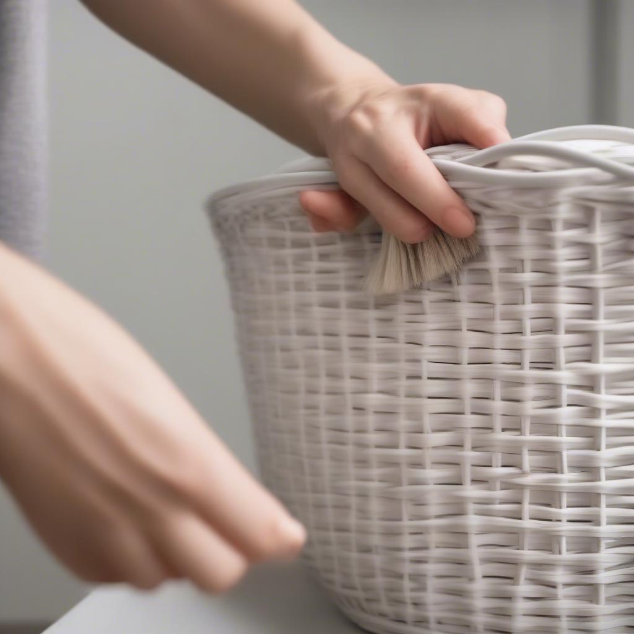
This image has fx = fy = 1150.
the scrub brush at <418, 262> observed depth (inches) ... 27
